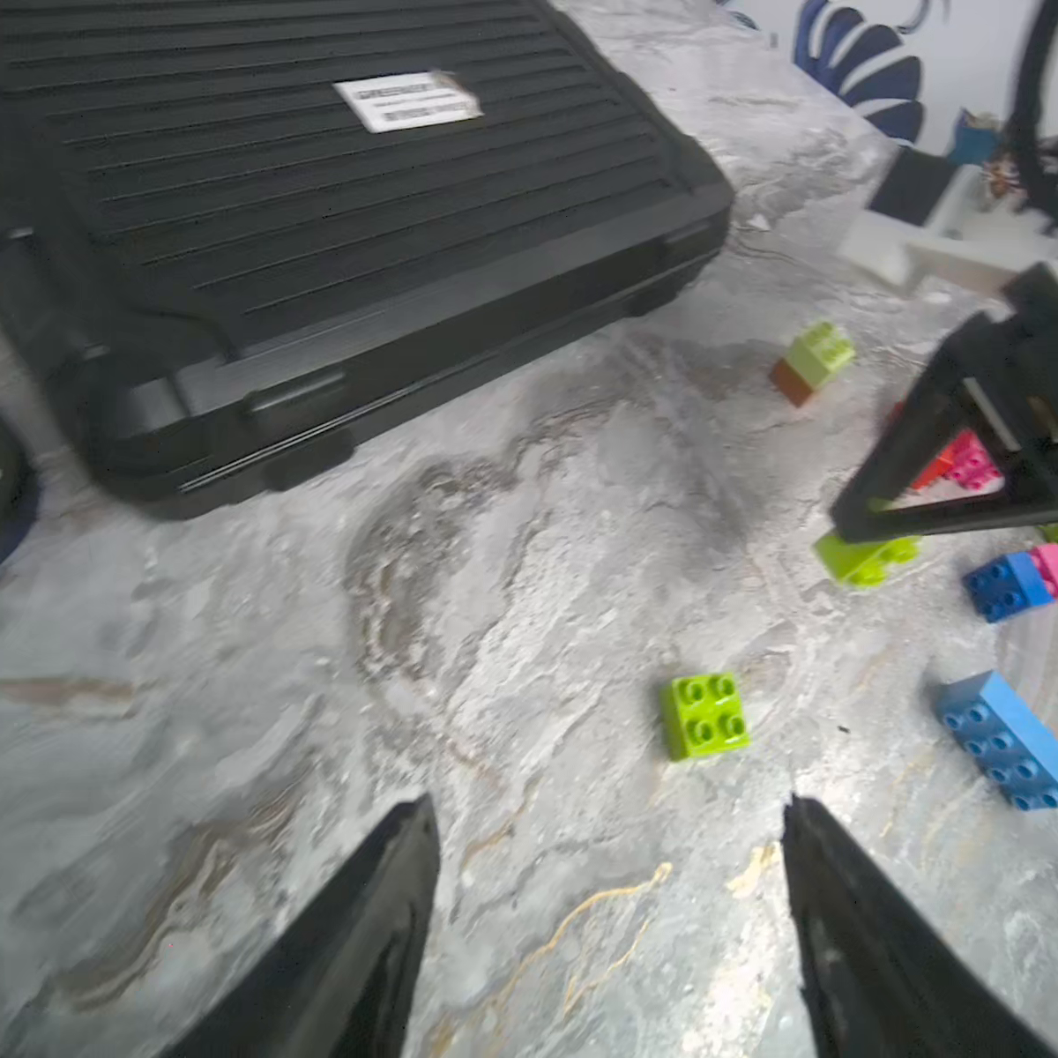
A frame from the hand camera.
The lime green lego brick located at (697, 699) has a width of 4 cm.
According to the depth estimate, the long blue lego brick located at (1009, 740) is 29 cm from the camera.
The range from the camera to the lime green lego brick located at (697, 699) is 26 cm.
